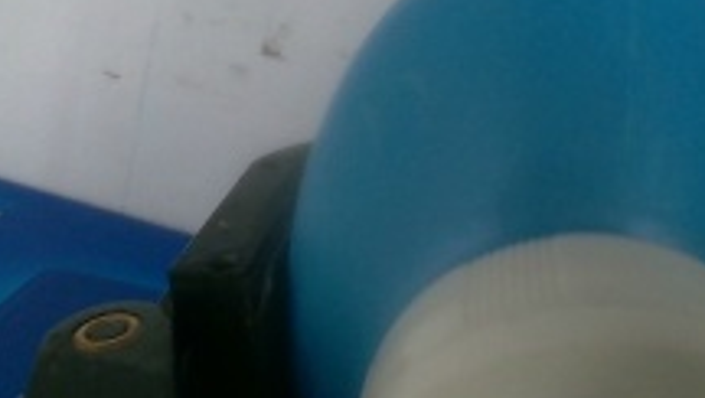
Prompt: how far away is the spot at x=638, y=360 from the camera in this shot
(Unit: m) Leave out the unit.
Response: 0.051

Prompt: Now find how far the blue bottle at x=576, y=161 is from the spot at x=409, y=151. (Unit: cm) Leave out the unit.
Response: 1.8

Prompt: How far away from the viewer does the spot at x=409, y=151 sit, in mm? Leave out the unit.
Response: 76

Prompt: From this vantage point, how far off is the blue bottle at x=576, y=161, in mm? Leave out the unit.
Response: 70

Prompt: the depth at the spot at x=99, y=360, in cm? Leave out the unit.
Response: 7.1

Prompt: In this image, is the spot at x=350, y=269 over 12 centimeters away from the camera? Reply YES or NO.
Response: NO

